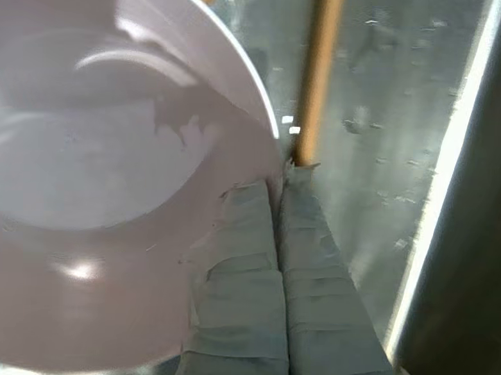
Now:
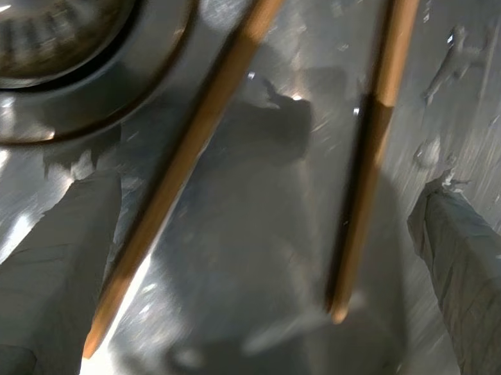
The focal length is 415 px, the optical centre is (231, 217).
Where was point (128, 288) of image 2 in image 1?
hidden
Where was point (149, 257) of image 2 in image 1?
hidden
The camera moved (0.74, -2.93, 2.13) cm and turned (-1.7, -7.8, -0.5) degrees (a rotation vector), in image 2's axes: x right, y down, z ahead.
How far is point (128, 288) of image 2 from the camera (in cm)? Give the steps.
Match in image 1: hidden, so can't triangulate
Depth ~ 17.1 cm
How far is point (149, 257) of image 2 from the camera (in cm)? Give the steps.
Match in image 1: hidden, so can't triangulate
Depth ~ 16.7 cm
